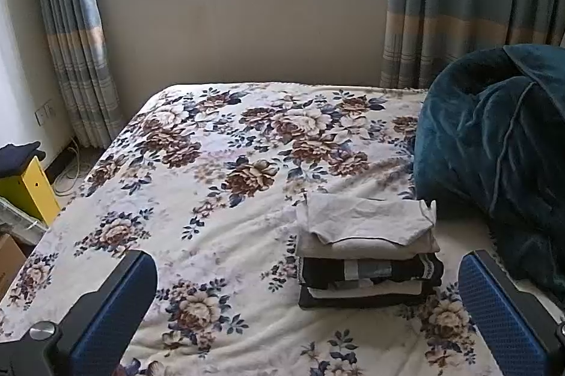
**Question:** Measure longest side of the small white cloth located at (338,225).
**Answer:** ~31.6 cm.

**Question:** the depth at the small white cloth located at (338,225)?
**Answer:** ~84.3 cm.

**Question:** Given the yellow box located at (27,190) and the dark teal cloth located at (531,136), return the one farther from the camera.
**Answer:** The yellow box.

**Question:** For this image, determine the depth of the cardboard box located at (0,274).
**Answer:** ~113.0 cm.

